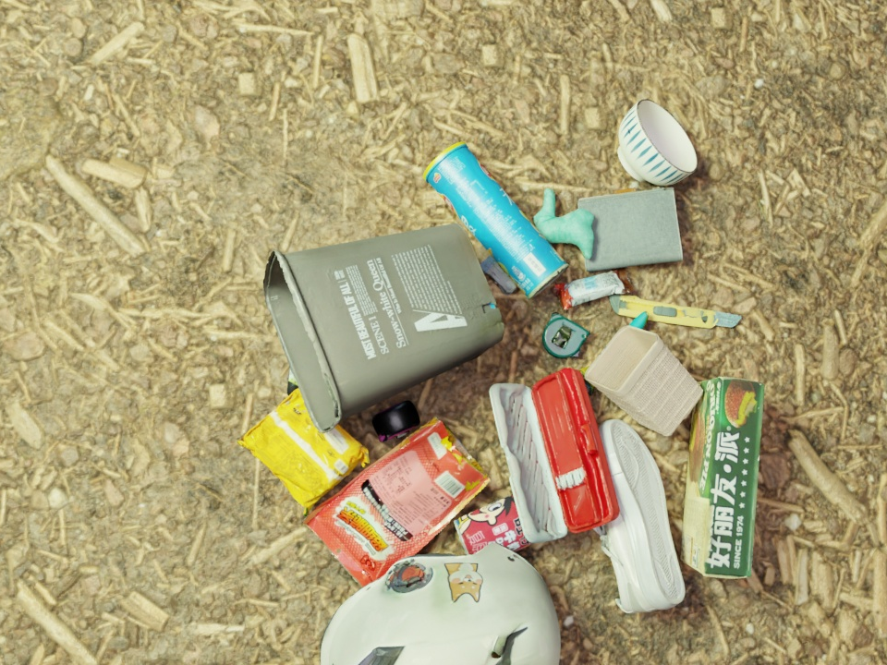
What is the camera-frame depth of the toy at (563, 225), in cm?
111.2
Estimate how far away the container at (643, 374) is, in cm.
107.0
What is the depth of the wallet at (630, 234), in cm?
112.8
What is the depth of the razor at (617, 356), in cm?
111.3
